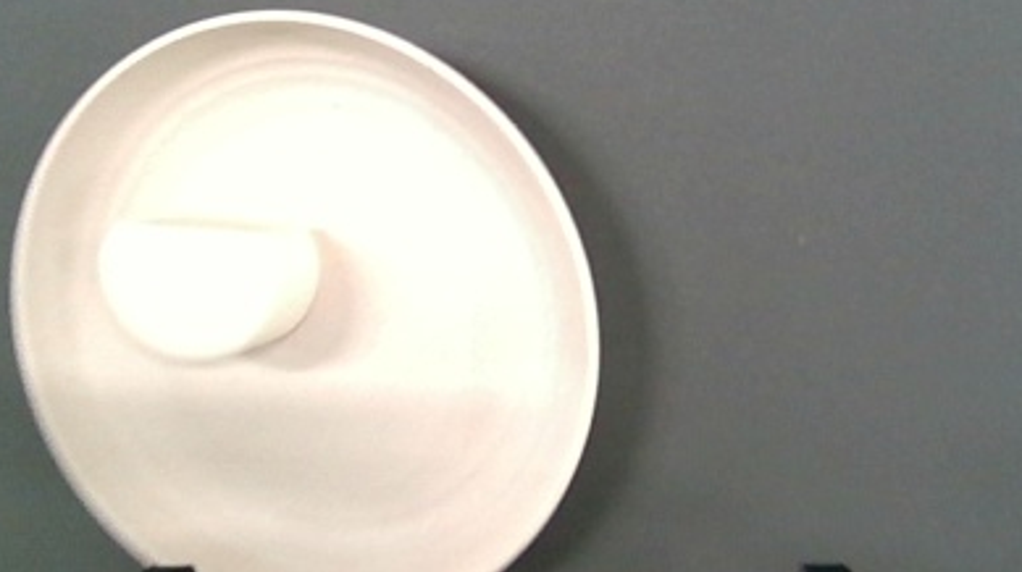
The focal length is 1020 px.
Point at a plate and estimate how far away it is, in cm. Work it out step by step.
Pixel: (355, 449)
Opposite edges: (82, 99), (527, 544)
Span in the image = √((527 - 82)² + (544 - 99)²) = 629 px
Actual span ≈ 19.4 cm
Distance from the camera = focal length · actual span / span in the image = 1020 · 19.4 / 629 = 31.5 cm
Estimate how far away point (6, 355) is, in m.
0.36
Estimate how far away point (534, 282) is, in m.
0.30
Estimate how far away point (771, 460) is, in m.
0.31
